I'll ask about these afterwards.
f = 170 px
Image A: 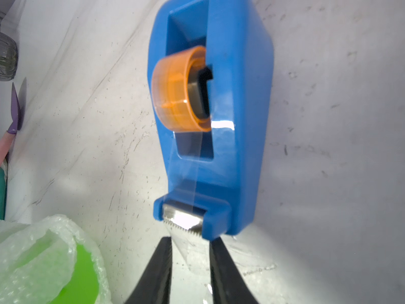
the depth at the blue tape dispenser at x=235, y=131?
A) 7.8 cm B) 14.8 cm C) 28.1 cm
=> A
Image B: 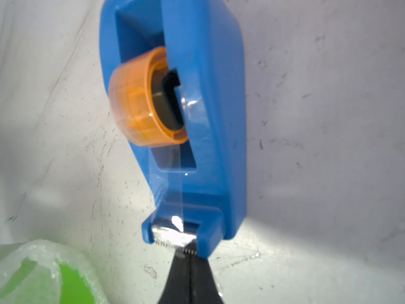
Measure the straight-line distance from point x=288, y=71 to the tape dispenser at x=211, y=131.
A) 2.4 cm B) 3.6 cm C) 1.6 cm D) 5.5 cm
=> D
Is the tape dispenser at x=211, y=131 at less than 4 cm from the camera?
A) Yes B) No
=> B
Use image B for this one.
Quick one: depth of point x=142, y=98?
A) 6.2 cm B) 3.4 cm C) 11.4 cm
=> A
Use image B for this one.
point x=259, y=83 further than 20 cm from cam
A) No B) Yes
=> A
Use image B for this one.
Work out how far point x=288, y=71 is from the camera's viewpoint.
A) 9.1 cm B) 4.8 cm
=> A
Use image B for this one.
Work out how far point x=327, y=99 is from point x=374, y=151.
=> 2.9 cm
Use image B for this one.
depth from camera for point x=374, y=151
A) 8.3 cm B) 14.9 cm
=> A
